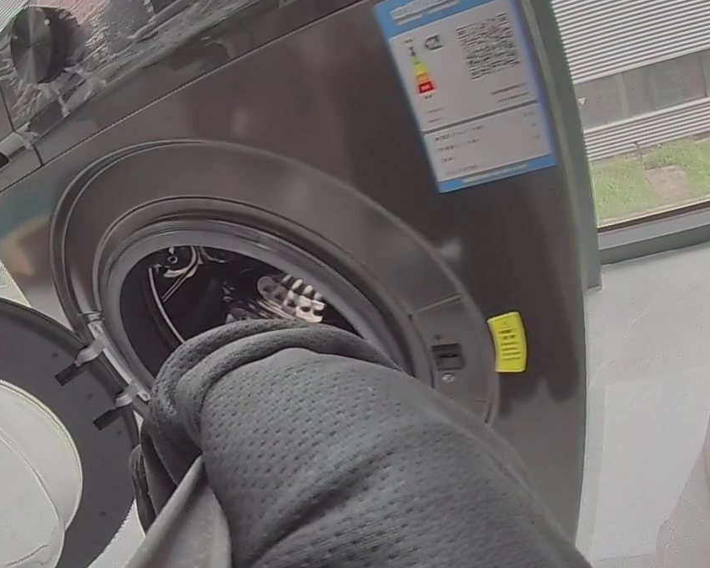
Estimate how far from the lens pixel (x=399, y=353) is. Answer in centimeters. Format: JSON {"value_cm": 34}
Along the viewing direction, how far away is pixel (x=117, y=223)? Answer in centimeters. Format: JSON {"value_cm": 34}
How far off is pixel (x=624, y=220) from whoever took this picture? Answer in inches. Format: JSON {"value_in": 40}
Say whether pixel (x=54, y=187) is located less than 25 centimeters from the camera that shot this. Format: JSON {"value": false}
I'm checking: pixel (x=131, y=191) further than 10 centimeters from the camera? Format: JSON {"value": true}
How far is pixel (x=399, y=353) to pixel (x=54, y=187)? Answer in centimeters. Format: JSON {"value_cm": 33}
